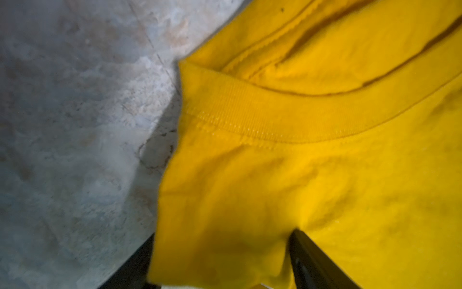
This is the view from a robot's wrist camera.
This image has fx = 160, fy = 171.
In the gripper's forward direction, the gap from the tips to the mustard yellow t-shirt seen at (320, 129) measures 1.2 cm.
Depth aside, aligning with the mustard yellow t-shirt needs a move of 4.5 cm to the right and 5.8 cm up.
